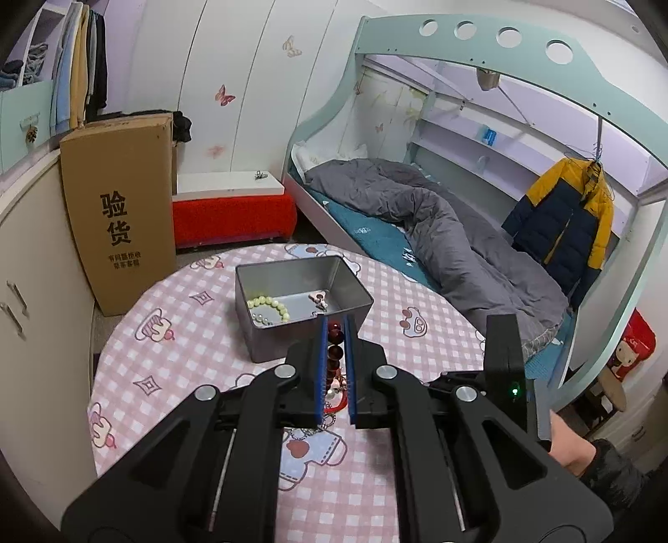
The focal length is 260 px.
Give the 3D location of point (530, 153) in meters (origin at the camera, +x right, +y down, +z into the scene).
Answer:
(1.334, -0.717, 1.277)

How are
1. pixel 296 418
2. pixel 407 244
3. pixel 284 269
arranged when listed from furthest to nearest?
pixel 407 244 → pixel 284 269 → pixel 296 418

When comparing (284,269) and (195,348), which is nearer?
(195,348)

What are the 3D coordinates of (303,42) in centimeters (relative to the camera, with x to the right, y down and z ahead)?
(-19.8, -131.9, 116.0)

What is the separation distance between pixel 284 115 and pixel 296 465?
1711 mm

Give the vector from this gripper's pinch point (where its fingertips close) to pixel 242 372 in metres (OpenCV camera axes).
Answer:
(-0.100, 0.089, 0.116)

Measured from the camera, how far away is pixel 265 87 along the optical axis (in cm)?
126.6

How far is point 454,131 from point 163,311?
83.34 inches

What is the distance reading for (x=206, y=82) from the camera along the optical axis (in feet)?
3.487

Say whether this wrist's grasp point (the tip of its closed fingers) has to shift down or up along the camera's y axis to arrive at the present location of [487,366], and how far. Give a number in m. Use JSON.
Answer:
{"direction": "down", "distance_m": 0.033}

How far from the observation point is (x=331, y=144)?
5.742 ft

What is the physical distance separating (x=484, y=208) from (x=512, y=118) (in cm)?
74.0

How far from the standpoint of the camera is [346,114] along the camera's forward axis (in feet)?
5.396

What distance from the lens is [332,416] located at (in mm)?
233

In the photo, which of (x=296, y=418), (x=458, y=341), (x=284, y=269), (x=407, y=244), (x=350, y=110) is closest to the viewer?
(x=296, y=418)

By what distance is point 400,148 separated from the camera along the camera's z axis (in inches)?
82.33

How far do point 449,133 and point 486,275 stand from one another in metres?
1.485

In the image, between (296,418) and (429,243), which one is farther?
(429,243)

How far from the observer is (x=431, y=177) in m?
2.020

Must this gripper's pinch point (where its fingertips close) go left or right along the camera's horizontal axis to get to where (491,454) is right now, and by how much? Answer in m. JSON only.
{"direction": "right", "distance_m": 0.037}

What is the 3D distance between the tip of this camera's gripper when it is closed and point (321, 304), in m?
0.231

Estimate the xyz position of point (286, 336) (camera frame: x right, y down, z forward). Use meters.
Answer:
(-0.050, 0.078, 0.249)

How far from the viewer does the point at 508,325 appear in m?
0.166

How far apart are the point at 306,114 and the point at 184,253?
1.167m

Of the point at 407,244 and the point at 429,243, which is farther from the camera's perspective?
the point at 407,244

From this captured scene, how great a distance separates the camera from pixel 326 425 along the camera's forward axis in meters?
0.222

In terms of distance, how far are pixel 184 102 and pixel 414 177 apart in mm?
1526
